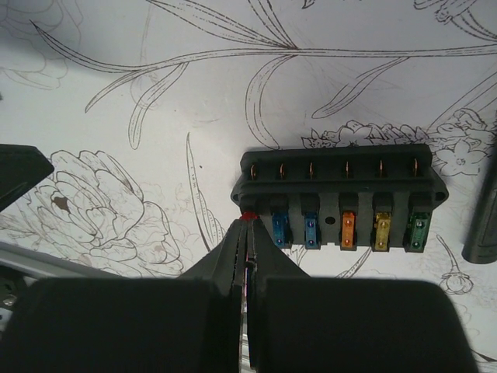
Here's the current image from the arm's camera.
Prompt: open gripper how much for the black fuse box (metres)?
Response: 0.049 m

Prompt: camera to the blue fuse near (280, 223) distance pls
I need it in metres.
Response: 0.151 m

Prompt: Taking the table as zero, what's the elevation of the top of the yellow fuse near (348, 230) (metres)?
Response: 0.035 m

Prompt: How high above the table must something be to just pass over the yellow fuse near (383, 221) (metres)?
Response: 0.034 m

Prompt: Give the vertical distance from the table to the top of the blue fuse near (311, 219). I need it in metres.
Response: 0.035 m

